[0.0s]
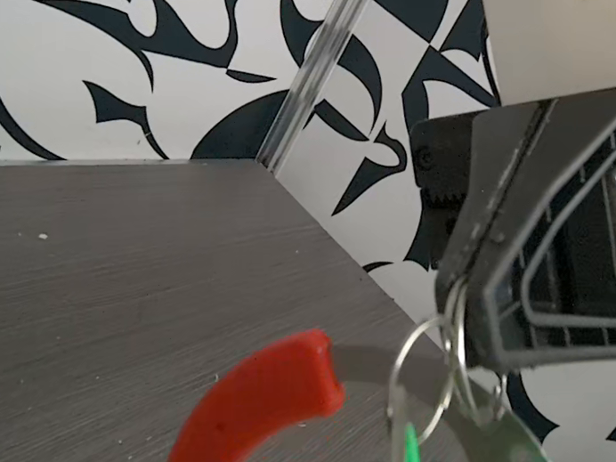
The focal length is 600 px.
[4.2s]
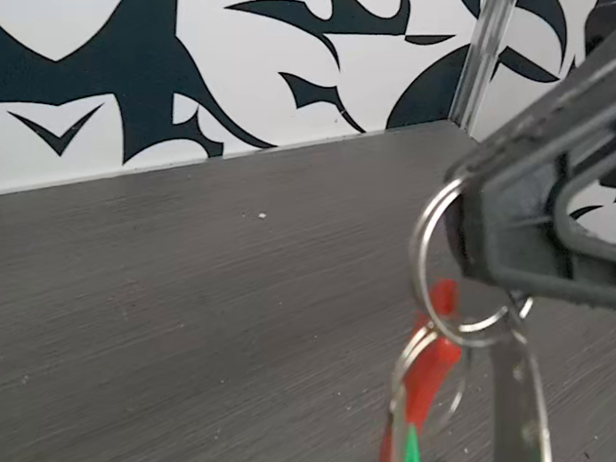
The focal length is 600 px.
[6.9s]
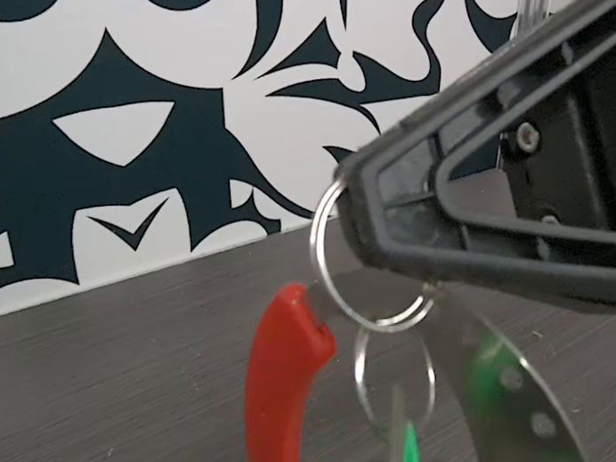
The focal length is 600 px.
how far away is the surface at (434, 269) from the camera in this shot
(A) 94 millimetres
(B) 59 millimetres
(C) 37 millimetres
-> A
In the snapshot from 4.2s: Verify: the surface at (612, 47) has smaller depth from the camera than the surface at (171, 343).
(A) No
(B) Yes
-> B
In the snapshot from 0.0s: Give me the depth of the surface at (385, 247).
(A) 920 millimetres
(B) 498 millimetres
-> A
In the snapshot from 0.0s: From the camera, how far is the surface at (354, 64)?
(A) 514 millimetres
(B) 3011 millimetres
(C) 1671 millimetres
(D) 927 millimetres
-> D
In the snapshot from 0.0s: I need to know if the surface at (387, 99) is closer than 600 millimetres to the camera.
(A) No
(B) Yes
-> A
